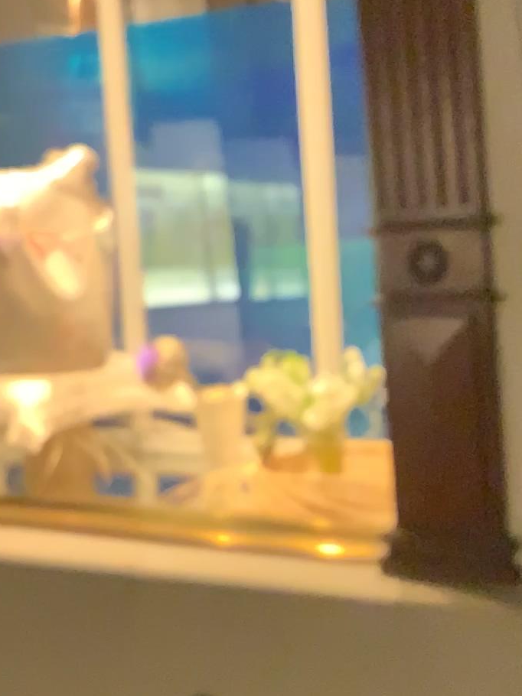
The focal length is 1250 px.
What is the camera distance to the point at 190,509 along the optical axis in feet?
10.6

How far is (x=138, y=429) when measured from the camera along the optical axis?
3.76 meters

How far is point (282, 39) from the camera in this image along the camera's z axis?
3643 mm

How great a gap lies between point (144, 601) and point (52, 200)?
4.50 ft

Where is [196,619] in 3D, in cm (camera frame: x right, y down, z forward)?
(-14, 60, 279)

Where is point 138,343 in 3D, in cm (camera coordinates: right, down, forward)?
(-39, -2, 408)

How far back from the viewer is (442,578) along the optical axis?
2.55 m

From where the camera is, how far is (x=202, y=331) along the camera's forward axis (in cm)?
395

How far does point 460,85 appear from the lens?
242 centimetres

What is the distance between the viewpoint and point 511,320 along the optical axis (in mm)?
2444

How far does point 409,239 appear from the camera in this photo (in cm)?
251

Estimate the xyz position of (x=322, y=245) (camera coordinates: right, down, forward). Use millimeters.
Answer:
(180, -298, 3636)

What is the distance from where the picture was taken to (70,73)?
4.12 m
